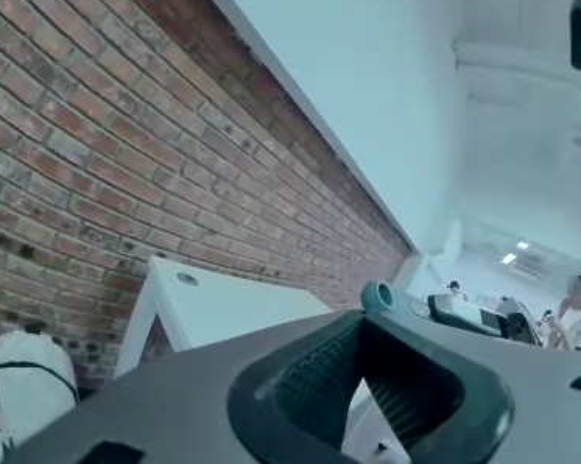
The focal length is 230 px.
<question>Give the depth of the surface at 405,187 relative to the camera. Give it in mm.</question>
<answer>Around 1452 mm</answer>
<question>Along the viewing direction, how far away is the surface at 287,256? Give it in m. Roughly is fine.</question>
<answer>Around 1.17 m</answer>
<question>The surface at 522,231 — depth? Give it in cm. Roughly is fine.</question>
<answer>Around 183 cm</answer>
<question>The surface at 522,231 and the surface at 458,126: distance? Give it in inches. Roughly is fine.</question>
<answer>Around 57 in</answer>
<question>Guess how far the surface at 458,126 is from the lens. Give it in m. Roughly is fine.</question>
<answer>Around 1.77 m</answer>
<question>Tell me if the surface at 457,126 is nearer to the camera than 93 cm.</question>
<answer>No</answer>
